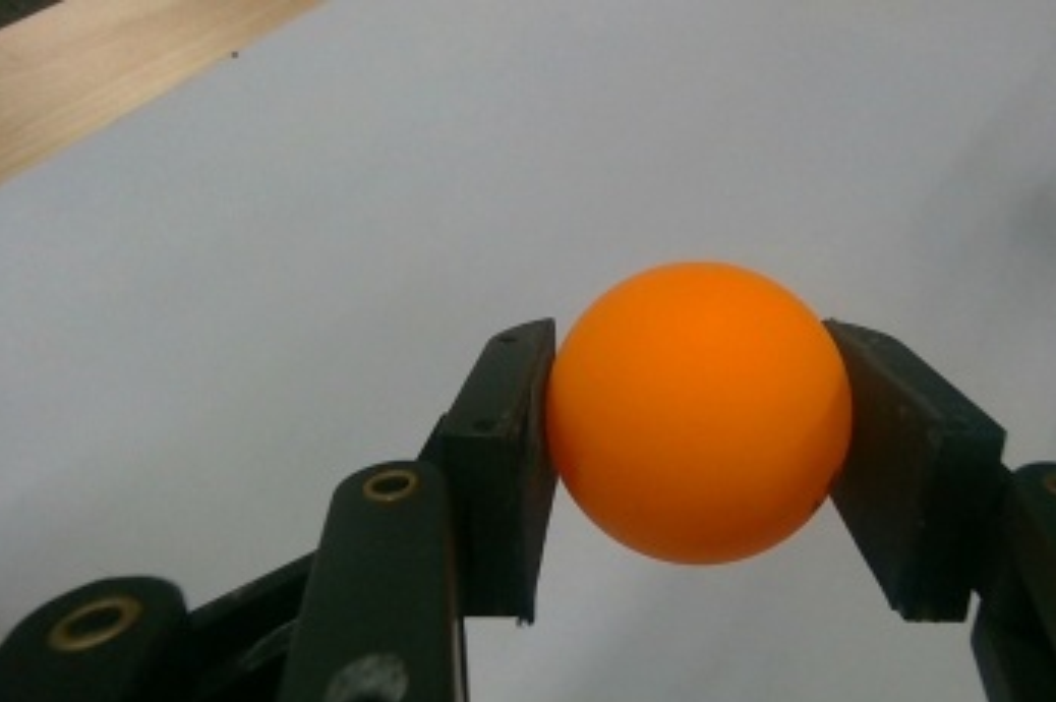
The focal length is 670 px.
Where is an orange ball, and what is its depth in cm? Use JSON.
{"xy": [697, 383], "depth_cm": 8.3}
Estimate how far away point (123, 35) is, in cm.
32.6
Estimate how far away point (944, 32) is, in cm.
38.4
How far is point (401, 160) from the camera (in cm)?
29.1
